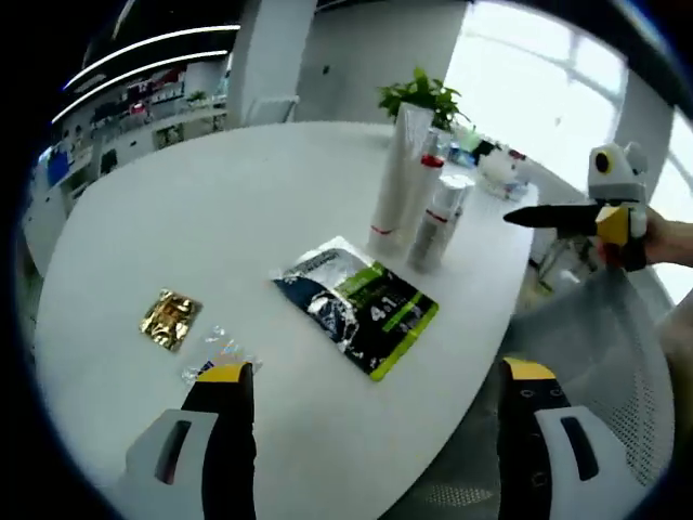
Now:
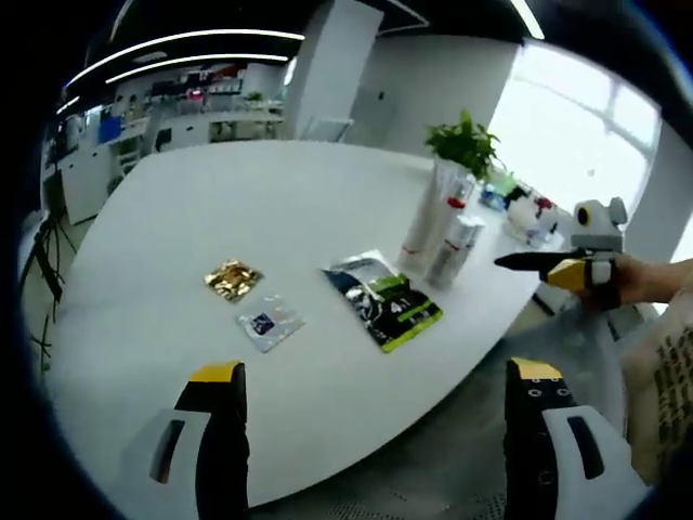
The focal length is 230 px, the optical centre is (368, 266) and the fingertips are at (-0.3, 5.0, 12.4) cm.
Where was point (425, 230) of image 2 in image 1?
[397, 201]
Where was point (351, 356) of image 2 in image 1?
[326, 396]
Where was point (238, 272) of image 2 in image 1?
[173, 307]
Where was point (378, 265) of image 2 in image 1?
[345, 257]
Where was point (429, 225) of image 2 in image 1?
[402, 195]
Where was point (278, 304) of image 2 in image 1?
[224, 344]
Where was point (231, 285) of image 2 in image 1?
[167, 328]
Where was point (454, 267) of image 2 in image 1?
[441, 243]
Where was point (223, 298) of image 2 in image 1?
[162, 347]
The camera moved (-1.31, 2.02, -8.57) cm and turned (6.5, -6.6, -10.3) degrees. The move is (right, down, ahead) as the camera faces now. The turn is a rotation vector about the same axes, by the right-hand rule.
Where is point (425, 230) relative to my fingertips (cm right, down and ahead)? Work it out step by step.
In image 1: (397, 201)
Lens distortion: small
Corrected for the turn = (397, 201) rotated by (-6.5, 6.6, 10.3) degrees = (432, 236)
Parallax in x = 432 - 425 = 7 px, too small to triangulate
Depth ≈ 34.7 cm
Right of the camera ≈ 8.7 cm
Down from the camera ≈ -5.6 cm
From the fingertips = (right, down, depth) - fingertips = (8.7, -5.6, 34.7) - (-0.3, 5.0, 12.4) = (9.0, -10.6, 22.3) cm
If I closed now, would that point be between the fingertips? no
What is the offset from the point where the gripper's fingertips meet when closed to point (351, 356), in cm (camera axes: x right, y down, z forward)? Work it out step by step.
In image 1: (326, 396)
Lens distortion: too large to triangulate
Depth ≈ 23.7 cm
Right of the camera ≈ -1.9 cm
Down from the camera ≈ 9.9 cm
From the fingertips = (right, down, depth) - fingertips = (-1.9, 9.9, 23.7) - (-0.3, 5.0, 12.4) = (-1.6, 4.9, 11.3) cm
If I closed now, would that point be between the fingertips? no
